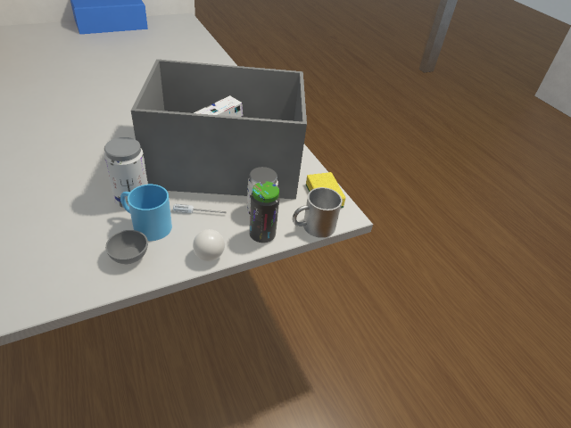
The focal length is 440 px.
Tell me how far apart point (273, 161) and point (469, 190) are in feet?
5.336

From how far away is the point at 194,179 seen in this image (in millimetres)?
1067

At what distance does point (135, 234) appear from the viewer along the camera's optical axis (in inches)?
36.87

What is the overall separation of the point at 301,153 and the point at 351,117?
184.3cm

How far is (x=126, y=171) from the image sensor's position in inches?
37.52

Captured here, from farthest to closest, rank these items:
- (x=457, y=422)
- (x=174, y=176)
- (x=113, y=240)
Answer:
(x=457, y=422)
(x=174, y=176)
(x=113, y=240)

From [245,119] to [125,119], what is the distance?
53.0 centimetres

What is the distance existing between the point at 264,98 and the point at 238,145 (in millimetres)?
257

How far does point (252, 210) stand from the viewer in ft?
3.074

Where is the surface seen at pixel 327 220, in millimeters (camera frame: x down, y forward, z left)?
(15, 984, -95)

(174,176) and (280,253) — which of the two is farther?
(174,176)

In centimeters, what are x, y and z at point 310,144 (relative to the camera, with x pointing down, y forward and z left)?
(-39.9, 249.7, -14.5)

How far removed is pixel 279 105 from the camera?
1211 mm

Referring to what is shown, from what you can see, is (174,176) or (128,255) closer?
(128,255)

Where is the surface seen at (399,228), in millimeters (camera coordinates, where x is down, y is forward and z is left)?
(69, 2046, -531)

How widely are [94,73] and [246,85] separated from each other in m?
0.654

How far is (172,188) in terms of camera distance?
108.6 centimetres

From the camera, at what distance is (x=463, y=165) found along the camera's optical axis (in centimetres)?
247.9

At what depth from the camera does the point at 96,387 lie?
1.381 meters

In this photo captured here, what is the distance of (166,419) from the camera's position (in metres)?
1.330

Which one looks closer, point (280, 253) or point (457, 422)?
point (280, 253)

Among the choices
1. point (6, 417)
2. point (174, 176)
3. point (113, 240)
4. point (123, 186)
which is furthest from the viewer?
point (6, 417)

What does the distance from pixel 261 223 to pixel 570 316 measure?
150.2 centimetres
